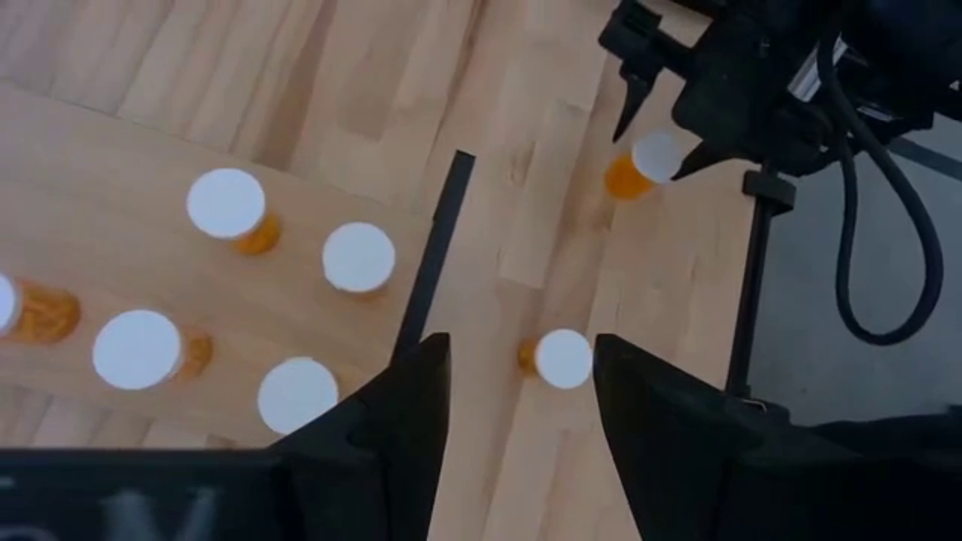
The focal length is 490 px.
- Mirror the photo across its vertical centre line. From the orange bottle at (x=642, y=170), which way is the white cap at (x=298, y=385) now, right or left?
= right
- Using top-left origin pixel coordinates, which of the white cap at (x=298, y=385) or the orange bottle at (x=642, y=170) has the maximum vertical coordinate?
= the white cap
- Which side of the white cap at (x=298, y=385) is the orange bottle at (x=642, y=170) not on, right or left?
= left
